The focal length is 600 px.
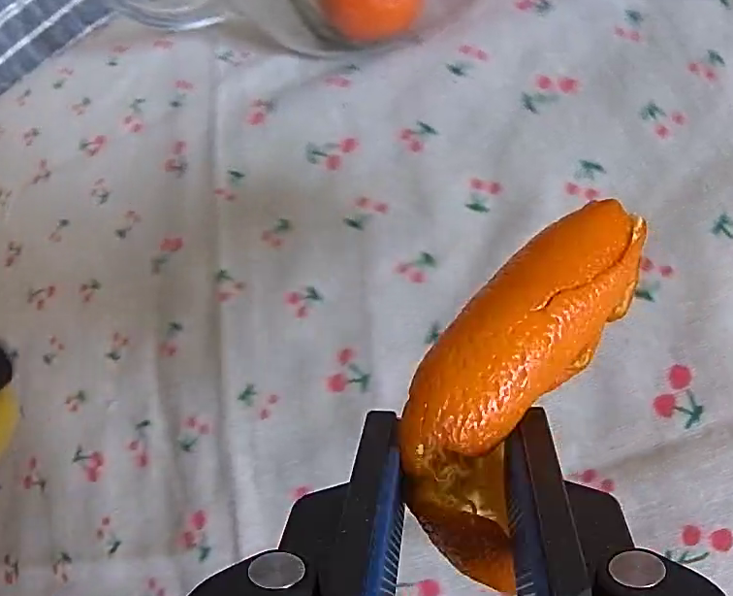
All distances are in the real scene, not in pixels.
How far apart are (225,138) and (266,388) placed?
0.109m

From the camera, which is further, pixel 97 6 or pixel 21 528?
pixel 97 6

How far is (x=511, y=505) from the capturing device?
0.332 ft

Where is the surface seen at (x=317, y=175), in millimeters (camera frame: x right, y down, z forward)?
(-18, -44, 248)

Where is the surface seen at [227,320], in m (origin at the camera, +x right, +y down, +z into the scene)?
(-0.050, 0.009, 0.245)

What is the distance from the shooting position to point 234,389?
23.4 cm

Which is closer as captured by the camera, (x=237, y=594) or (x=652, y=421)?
(x=237, y=594)

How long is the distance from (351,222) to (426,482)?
0.141m

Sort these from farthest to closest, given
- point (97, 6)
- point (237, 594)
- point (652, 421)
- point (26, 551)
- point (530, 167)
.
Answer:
point (97, 6)
point (26, 551)
point (530, 167)
point (652, 421)
point (237, 594)

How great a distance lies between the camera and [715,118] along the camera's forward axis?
18.8cm

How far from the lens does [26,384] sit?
286 millimetres

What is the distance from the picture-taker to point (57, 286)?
29.5 cm

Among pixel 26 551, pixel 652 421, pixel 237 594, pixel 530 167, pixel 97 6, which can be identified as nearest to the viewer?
pixel 237 594

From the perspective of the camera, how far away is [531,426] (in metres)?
0.108

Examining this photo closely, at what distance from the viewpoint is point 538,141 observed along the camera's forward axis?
213mm

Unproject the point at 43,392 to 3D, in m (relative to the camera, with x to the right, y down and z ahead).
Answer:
(-0.144, 0.044, 0.279)

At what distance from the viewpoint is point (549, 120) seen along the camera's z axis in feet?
0.703

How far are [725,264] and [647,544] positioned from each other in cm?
8.1

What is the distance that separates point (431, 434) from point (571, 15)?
0.181 metres

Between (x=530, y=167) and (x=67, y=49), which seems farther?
(x=67, y=49)

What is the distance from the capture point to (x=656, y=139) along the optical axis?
19.5 cm

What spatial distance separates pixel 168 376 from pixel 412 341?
0.098m

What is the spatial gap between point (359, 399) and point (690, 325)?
10.2 centimetres
